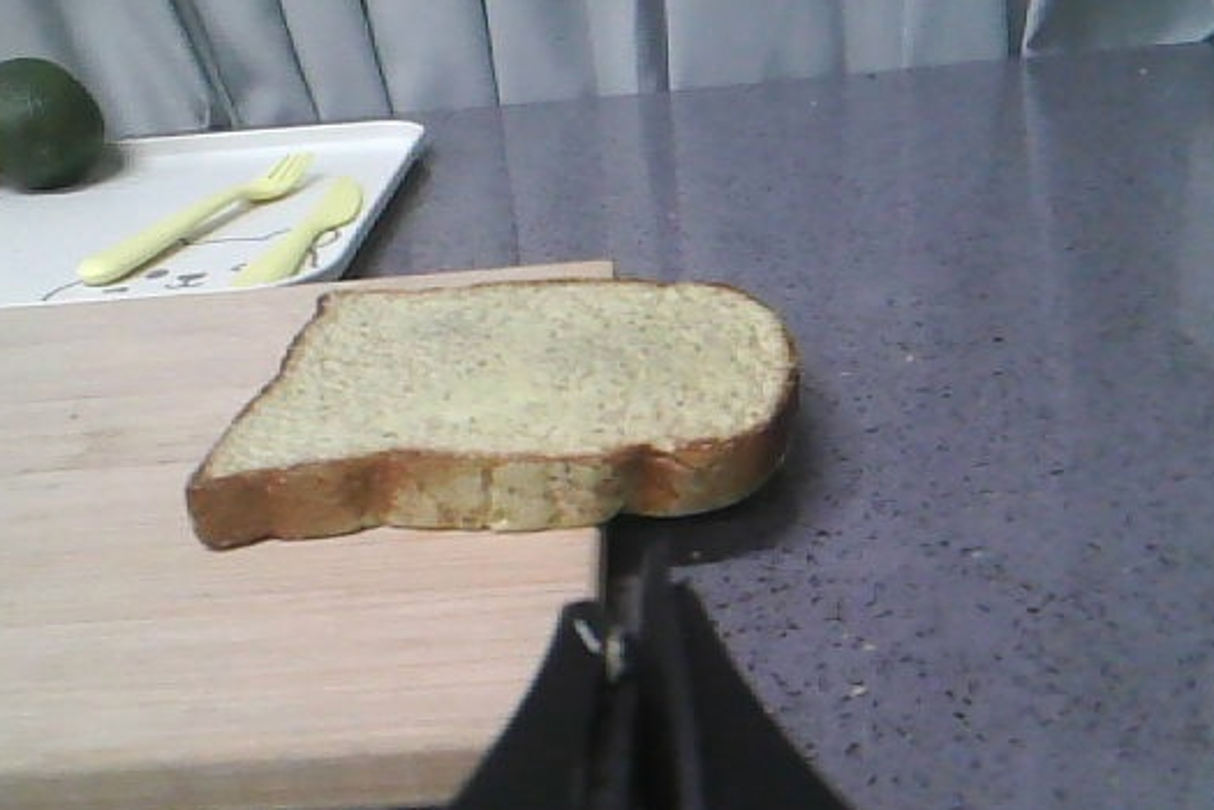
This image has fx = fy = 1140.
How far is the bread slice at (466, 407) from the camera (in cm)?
28.4
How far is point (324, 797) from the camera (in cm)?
21.0
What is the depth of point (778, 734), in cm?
8.5
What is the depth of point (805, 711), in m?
0.225
